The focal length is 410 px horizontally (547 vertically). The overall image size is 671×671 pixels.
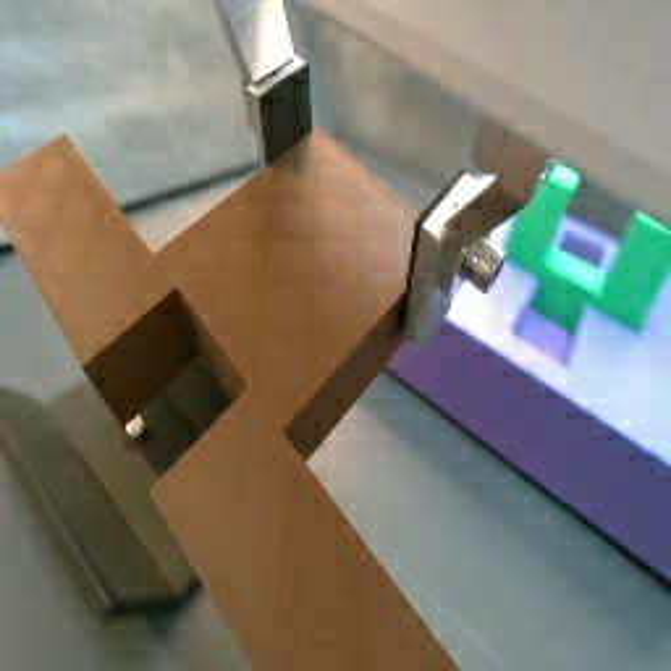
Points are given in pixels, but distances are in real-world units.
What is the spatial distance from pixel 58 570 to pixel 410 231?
7.33 inches

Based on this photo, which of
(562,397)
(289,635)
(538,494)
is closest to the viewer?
(289,635)

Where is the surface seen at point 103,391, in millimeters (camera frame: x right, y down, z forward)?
(-66, 13, 120)

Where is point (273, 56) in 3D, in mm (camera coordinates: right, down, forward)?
(-18, -71, 138)

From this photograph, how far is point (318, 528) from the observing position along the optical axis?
94 mm

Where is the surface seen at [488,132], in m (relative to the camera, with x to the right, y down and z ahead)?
(0.040, -0.038, 0.101)

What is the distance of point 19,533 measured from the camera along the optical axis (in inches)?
7.38

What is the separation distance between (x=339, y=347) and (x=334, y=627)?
0.176 ft

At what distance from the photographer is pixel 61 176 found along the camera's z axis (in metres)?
0.142

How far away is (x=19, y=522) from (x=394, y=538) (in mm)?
183

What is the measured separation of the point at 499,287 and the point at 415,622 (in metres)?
0.240

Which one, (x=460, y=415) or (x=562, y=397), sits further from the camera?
(x=460, y=415)

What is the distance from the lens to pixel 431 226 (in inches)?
4.26

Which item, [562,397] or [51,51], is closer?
[562,397]

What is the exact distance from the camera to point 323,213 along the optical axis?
0.455 feet

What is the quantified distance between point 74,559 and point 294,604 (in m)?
0.105

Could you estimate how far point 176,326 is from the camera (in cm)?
13.0

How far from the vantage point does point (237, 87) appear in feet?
1.611

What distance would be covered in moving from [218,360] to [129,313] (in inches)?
1.08

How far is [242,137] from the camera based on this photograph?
1.585 ft

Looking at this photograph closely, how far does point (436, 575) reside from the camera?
20.7cm

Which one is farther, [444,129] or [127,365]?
[444,129]

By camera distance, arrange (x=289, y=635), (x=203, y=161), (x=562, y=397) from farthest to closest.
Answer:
(x=203, y=161)
(x=562, y=397)
(x=289, y=635)
